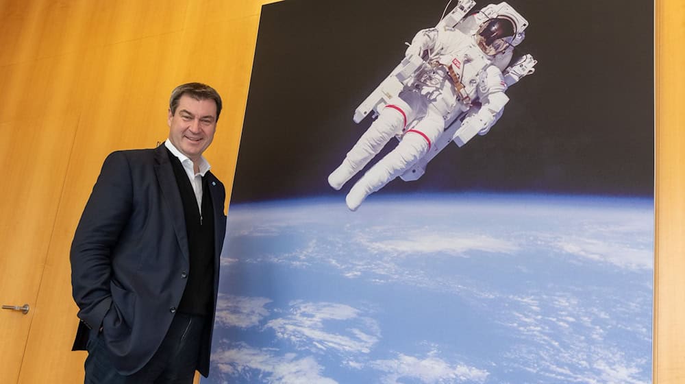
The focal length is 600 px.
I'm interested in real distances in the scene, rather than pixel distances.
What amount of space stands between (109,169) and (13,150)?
1997 millimetres

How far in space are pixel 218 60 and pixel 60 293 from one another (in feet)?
4.56

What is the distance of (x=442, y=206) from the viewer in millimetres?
2168

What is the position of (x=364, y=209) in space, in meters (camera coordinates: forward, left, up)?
(2.33, -0.09, -0.07)

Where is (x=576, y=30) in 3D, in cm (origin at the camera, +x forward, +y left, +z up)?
(212, -82, 57)

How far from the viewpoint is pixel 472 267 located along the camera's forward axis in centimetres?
205

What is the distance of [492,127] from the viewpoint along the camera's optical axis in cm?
217

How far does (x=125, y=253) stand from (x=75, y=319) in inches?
53.8

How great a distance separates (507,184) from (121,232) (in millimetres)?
1267

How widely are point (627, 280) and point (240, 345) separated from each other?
146cm

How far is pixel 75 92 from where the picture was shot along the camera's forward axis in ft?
11.0

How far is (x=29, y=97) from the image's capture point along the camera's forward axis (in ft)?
11.5

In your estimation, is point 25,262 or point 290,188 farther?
point 25,262

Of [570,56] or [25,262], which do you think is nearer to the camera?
[570,56]

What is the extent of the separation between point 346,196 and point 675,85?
1.20 meters

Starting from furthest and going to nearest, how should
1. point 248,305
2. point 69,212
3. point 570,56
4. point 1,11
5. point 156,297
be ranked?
point 1,11 → point 69,212 → point 248,305 → point 570,56 → point 156,297

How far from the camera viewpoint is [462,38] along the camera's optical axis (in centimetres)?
233

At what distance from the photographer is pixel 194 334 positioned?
1839mm

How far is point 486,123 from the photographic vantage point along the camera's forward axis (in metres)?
2.18

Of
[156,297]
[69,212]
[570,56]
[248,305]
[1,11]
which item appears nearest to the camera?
[156,297]

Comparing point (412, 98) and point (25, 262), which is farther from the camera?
point (25, 262)

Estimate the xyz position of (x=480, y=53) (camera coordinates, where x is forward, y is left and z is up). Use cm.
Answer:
(228, -52, 53)

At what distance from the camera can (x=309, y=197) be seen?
2461 mm
